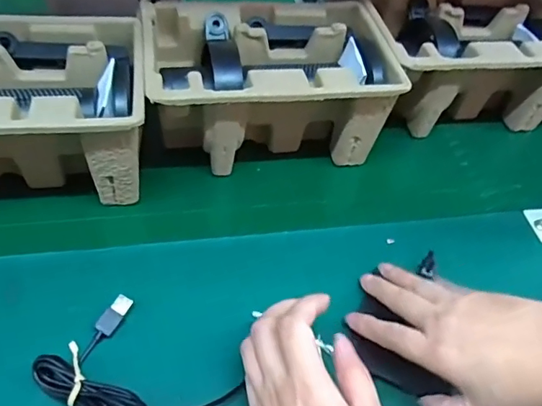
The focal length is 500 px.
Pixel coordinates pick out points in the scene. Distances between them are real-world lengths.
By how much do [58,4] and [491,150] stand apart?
51.7cm

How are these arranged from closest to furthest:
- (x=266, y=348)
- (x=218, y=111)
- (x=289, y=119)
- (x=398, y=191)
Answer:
(x=266, y=348), (x=218, y=111), (x=289, y=119), (x=398, y=191)

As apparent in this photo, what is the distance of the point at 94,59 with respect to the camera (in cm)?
42.0

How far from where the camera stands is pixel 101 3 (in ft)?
1.873

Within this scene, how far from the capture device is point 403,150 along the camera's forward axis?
1.794ft

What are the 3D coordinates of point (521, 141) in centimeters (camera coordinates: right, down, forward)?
(28.7, -7.1, 57.4)

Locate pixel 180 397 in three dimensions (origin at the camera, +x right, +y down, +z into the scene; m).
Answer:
(-0.061, 0.132, 0.339)

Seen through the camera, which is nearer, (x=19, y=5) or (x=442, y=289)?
(x=442, y=289)

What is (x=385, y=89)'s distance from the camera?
16.87 inches

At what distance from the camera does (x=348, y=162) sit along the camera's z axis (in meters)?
0.508

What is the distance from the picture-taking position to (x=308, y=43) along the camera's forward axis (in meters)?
0.496

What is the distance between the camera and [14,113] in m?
0.362

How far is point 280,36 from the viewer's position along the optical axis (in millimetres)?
497

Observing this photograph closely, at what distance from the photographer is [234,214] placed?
0.526m

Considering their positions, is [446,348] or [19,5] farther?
[19,5]

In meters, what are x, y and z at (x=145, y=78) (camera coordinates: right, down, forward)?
(-0.100, -0.099, 0.397)

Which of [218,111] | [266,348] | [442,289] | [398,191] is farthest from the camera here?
[398,191]

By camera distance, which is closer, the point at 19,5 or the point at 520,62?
the point at 520,62

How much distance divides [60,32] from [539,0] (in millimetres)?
520

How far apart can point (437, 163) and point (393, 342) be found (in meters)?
0.258

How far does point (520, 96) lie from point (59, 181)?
493 mm

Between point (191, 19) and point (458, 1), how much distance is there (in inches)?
11.92

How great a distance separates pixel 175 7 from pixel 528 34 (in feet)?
1.265
